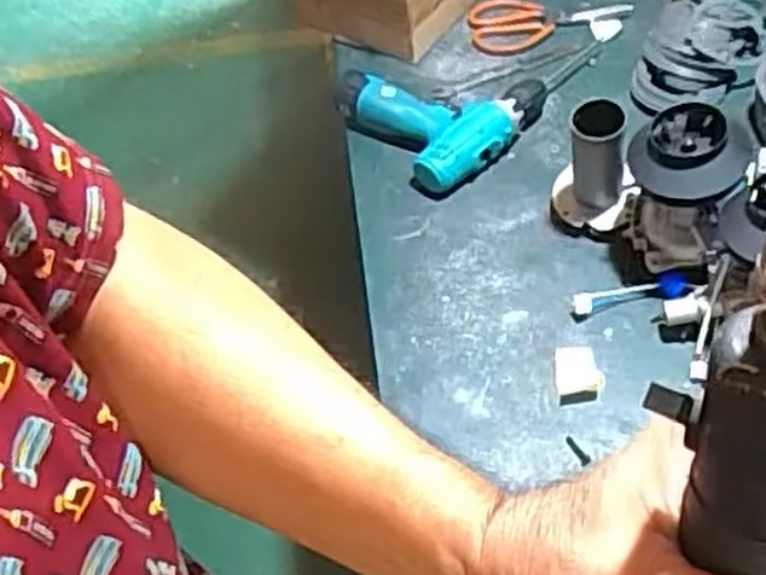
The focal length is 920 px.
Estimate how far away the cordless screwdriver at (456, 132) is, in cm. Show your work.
Edges: (339, 96), (544, 104)
True span parallel to the image plane ≈ 23.6 cm
Span in pixels = √((544 − 339)² + (104 − 96)²) = 205 px
Depth = focal length × true span ÷ span in pixels = 920 × 23.6 ÷ 205 = 105.9 cm
